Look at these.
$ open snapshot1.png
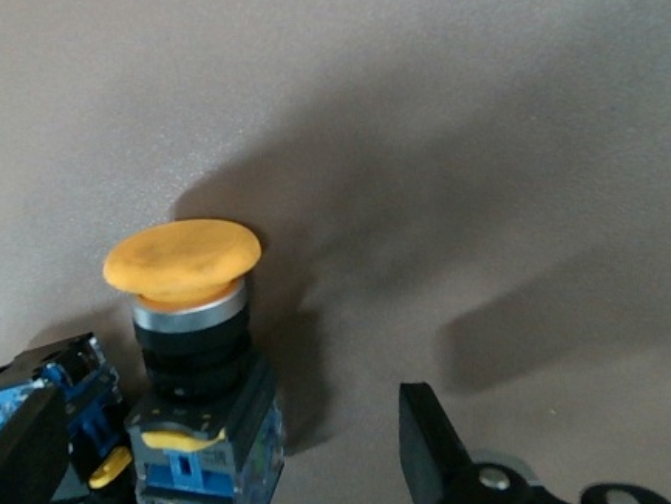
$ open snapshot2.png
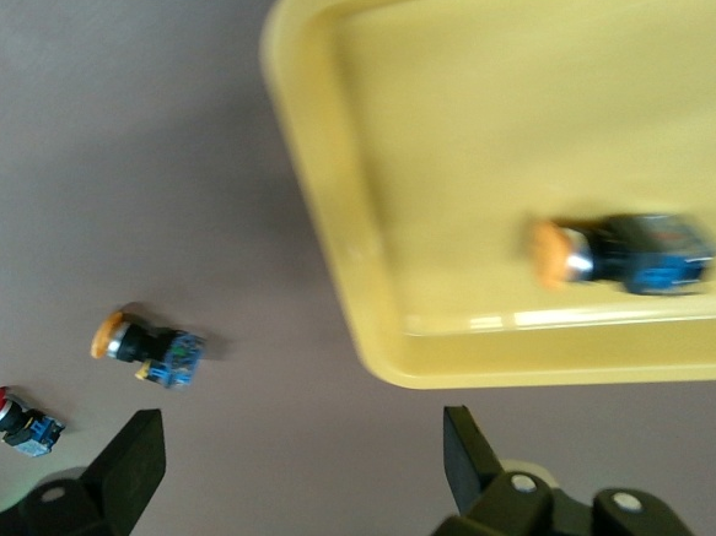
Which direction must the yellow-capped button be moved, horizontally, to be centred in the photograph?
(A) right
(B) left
B

